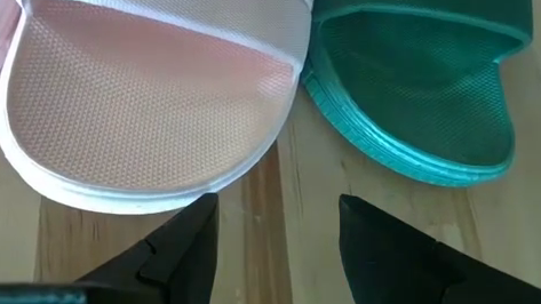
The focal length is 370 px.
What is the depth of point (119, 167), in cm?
11.1
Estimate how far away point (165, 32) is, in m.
0.132
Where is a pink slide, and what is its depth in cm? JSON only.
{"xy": [151, 88], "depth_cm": 12.4}
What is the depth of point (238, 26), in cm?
11.9
